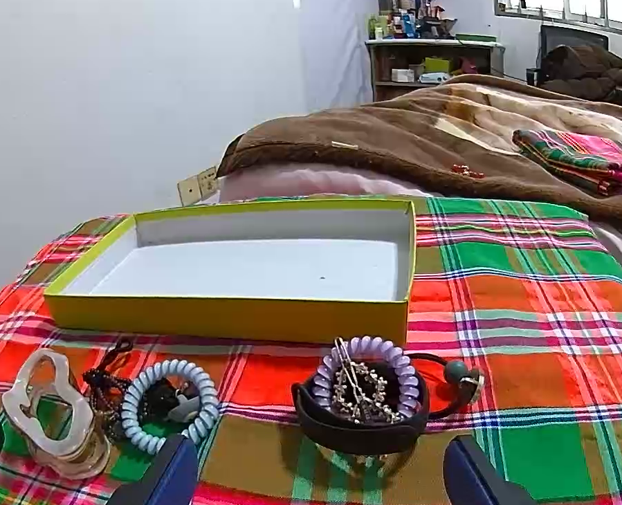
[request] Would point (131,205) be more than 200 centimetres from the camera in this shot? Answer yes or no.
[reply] No
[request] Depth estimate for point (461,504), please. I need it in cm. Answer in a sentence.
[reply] The camera is 8.8 centimetres from point (461,504).
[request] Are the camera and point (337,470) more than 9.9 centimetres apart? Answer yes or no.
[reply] Yes
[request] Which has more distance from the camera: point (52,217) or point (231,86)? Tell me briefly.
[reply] Point (231,86), by depth.
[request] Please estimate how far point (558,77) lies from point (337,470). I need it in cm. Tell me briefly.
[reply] ~240.2 centimetres
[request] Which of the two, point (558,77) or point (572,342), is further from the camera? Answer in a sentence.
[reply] It's point (558,77).
